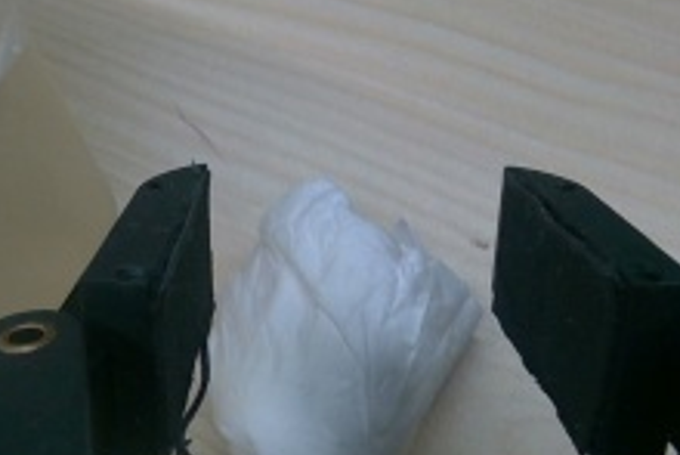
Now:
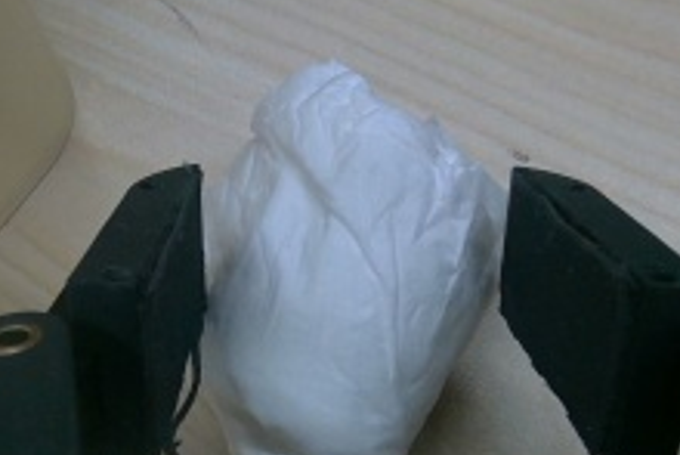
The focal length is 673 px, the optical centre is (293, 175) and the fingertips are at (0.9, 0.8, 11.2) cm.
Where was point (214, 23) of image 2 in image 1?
[228, 138]
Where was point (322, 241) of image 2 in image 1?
[312, 329]
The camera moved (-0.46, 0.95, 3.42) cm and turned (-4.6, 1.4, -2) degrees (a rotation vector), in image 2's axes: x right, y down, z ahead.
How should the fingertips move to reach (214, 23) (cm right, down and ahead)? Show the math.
Match in image 1: (228, 138)
Lens distortion: small
Without the rotation = (228, 138) rotated by (4.6, -1.4, 2) degrees = (213, 81)
Shift in y = 81 - 23 = 58 px
Pixels from centre = 81 - 175 = -94 px
Depth = (focal length · move down - pixels from centre · move ahead) / shift = (673 · 0.95 - (-94) · 3.42) / 58 = (639.35 - (-321.48)) / 58 = 960.83 / 58 = 16.6 cm
Right of the camera = (x - centre x) · depth / focal length = (214 - 293) · 16.6 / 673 = -1.9 cm
Down from the camera = (y - centre y) · depth / focal length = (23 - 175) · 16.6 / 673 = -3.7 cm
Offset = (right, down, depth) - fingertips = (-1.9, -3.7, 16.6) - (0.9, 0.8, 11.2) = (-2.8, -4.5, 5.4) cm
Would closing now pinch that exact spot? no
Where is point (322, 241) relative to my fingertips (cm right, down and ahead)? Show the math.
Match in image 1: (312, 329)
Lens distortion: small
Without the rotation = (312, 329) rotated by (4.6, -1.4, 2) degrees = (291, 273)
Shift in y = 273 - 241 = 32 px
Pixels from centre = 273 - 175 = 98 px
Depth = (focal length · move down - pixels from centre · move ahead) / shift = (673 · 0.95 - 98 · 3.42) / 32 = (639.35 - 335.16) / 32 = 304.19 / 32 = 9.5 cm
Right of the camera = (x - centre x) · depth / focal length = (322 - 293) · 9.5 / 673 = 0.4 cm
Down from the camera = (y - centre y) · depth / focal length = (241 - 175) · 9.5 / 673 = 0.9 cm
Offset = (right, down, depth) - fingertips = (0.4, 0.9, 9.5) - (0.9, 0.8, 11.2) = (-0.5, 0.1, -1.7) cm
Would closing now pinch that exact spot? yes
